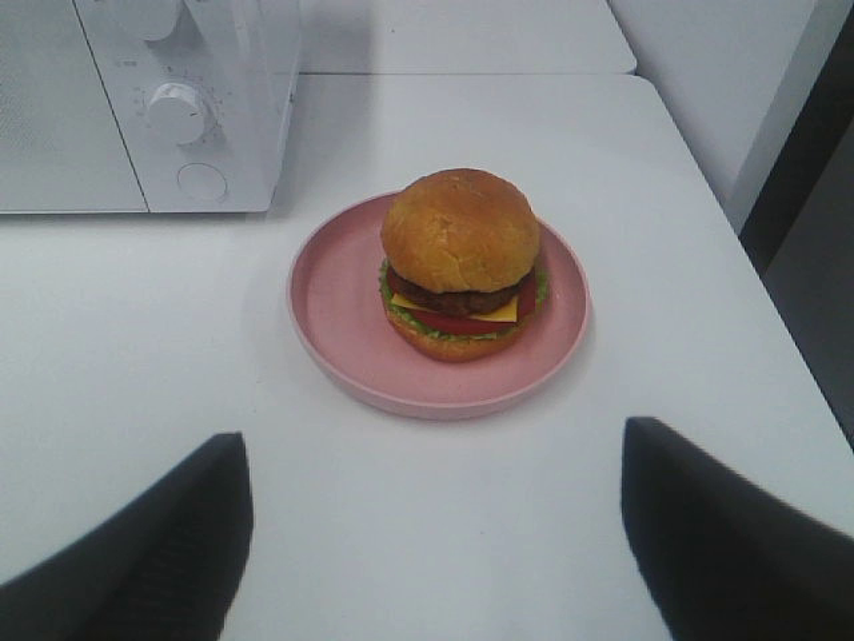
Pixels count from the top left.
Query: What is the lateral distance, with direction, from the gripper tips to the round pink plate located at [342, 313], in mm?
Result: Left by 52 mm.
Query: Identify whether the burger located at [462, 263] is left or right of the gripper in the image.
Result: Right.
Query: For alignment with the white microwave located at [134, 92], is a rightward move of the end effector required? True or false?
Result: False.
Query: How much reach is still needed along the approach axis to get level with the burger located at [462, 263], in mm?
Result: 271 mm.
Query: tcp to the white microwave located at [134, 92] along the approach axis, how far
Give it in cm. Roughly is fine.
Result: 37 cm.
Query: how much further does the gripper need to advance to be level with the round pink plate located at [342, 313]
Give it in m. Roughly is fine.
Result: 0.33 m.
